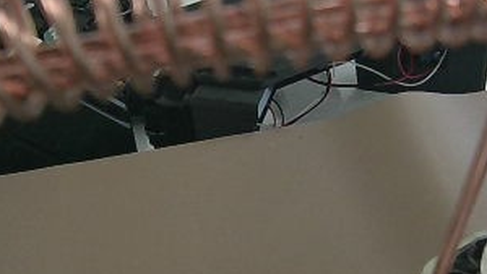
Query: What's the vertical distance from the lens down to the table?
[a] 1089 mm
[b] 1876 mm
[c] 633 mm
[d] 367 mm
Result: d
